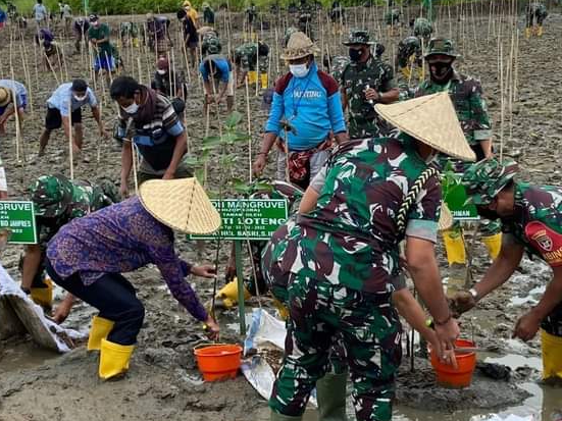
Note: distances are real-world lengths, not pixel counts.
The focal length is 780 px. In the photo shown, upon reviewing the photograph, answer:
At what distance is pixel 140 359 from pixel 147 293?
124 cm

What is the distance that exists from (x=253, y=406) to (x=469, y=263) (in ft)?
4.28

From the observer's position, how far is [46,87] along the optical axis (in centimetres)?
1644

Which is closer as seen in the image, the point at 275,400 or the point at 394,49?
the point at 275,400

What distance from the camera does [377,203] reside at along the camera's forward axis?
109 inches

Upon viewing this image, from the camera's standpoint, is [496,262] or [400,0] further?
[400,0]

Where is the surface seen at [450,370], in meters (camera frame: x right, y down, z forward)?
(0.84, 0.80, 3.91)

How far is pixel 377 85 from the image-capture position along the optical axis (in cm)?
605

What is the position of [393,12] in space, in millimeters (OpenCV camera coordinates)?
(3241, -5719, 22905)

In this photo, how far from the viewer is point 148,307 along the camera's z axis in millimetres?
5394

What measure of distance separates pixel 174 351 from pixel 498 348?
1.91 metres

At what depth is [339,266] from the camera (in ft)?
9.11

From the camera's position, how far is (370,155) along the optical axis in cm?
281

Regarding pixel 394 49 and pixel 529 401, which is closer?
pixel 529 401

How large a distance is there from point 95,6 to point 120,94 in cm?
3534

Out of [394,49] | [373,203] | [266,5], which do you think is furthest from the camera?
[266,5]

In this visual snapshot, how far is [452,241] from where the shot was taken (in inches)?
226

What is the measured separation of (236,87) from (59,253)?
1097 centimetres

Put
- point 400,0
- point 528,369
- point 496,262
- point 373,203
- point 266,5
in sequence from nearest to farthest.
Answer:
point 373,203
point 496,262
point 528,369
point 400,0
point 266,5

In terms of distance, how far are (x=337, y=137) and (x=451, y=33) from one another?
55.6 feet

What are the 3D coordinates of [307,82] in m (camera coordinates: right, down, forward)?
(0.19, -0.93, 5.68)

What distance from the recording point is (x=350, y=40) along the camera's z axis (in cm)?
611

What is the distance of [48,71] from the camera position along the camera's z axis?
18.9m
